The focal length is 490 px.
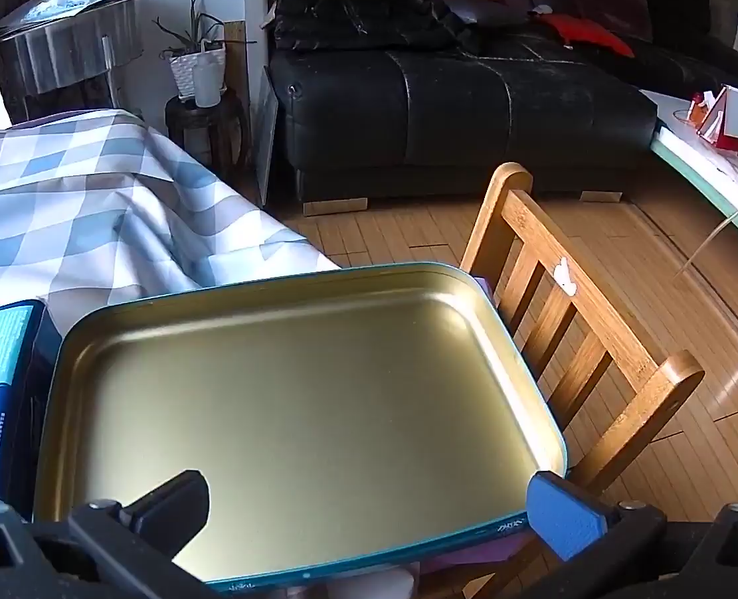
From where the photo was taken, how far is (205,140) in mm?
1182

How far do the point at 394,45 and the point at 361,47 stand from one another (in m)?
0.088

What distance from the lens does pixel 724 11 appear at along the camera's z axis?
2.256 m

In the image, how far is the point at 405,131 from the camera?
3.331 ft

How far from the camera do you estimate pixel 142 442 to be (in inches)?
10.68

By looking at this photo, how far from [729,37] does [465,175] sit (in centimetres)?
301.4

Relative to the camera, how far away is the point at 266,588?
0.664 ft

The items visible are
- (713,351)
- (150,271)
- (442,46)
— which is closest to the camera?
(150,271)

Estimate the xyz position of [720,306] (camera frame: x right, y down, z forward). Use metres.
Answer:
(0.871, -0.008, 1.008)

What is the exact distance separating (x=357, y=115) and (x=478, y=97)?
0.273 metres

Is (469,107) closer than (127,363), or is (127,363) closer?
(127,363)

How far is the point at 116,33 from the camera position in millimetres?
795

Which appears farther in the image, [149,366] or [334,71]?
[334,71]

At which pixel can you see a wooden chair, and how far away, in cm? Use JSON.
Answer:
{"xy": [610, 321], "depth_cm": 27.7}

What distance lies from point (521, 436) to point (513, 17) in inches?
58.86

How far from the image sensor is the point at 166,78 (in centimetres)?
108.2

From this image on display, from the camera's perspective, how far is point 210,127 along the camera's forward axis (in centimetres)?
115.3

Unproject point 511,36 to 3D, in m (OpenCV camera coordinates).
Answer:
(0.428, -0.819, 1.329)
